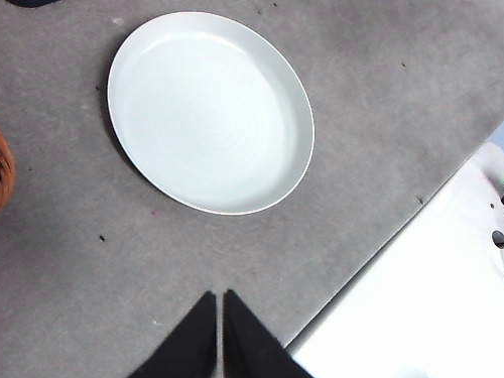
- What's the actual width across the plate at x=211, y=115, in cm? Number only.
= 18.7
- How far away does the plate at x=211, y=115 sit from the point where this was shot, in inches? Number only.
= 15.7
